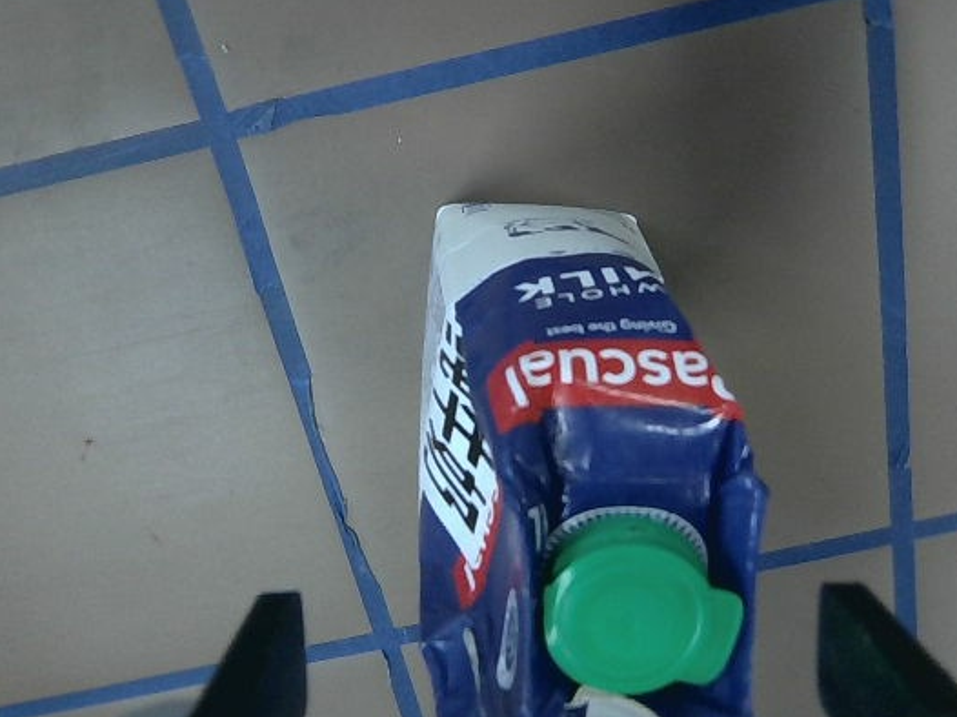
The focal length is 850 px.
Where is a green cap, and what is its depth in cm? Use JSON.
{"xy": [637, 623], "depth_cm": 14.7}
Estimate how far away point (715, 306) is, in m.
0.332
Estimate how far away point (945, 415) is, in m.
0.354
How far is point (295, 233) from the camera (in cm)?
31.6
